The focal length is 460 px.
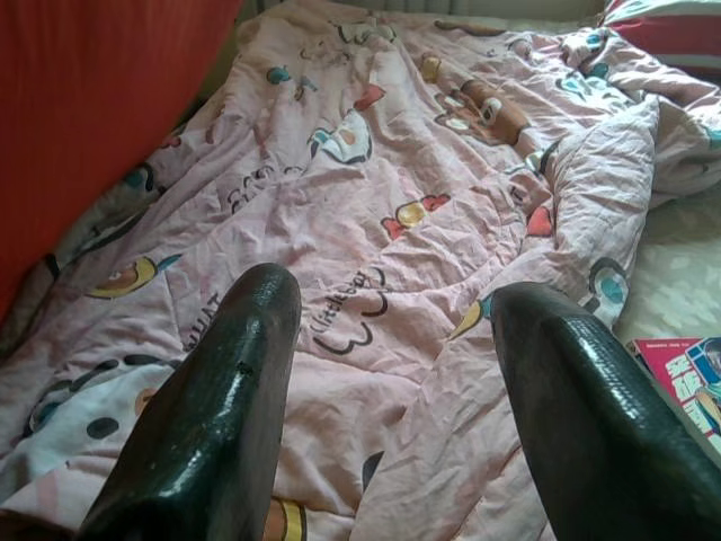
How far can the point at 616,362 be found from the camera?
6.4cm

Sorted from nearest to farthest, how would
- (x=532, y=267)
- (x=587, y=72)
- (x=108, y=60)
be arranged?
1. (x=108, y=60)
2. (x=532, y=267)
3. (x=587, y=72)

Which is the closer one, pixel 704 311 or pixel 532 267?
pixel 532 267

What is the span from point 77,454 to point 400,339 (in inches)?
10.42

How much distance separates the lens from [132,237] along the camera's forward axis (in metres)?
0.546

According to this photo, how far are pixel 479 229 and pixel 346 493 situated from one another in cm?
33.0

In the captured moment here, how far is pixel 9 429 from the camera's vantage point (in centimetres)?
37.6

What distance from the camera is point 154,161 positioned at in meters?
0.626

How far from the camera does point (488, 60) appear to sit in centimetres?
96.3

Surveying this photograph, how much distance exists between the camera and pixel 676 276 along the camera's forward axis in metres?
0.543

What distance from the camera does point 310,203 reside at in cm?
57.1

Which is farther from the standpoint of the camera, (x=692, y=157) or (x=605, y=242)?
(x=692, y=157)

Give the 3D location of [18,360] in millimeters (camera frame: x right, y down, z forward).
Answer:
(-326, 89, 426)

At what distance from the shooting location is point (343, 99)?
0.794m

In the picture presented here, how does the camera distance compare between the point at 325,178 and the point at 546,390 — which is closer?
the point at 546,390

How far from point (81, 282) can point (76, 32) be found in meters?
0.313

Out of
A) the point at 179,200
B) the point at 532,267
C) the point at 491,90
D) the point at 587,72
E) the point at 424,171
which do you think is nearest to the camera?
the point at 532,267

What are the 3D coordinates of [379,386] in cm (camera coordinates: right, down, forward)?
(1.3, 9.7, 36.8)

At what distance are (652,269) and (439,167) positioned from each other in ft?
0.992

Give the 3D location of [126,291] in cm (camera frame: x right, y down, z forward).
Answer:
(-24.3, 2.5, 46.4)

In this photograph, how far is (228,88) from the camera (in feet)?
2.449

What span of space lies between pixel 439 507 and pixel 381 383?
0.104 meters

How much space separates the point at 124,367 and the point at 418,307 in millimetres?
268
